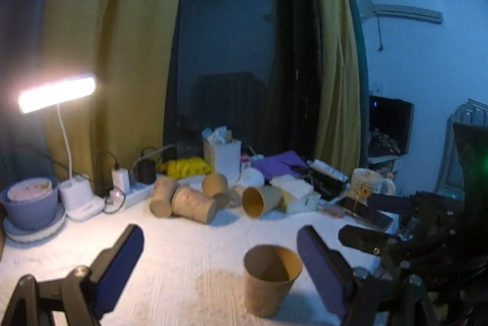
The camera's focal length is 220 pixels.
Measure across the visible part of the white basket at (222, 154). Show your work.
Actual size ≈ 11.7 cm
Opposite edges: (204, 158), (239, 158)
Apparent size = 239 - 204 = 35 px
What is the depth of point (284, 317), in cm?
23.3
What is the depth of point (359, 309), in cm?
5.1
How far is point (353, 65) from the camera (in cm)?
97.1
